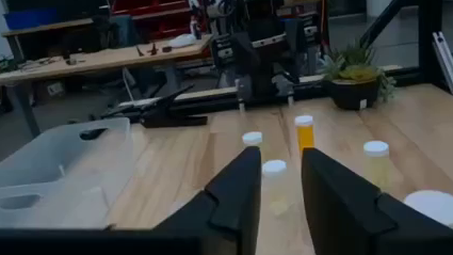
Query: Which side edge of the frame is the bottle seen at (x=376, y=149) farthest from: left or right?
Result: left
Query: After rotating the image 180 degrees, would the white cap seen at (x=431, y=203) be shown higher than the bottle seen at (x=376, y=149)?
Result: yes
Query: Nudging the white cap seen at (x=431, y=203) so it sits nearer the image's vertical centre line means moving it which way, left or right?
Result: left
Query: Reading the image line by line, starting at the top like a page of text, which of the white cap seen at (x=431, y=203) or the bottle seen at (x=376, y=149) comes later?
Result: the white cap
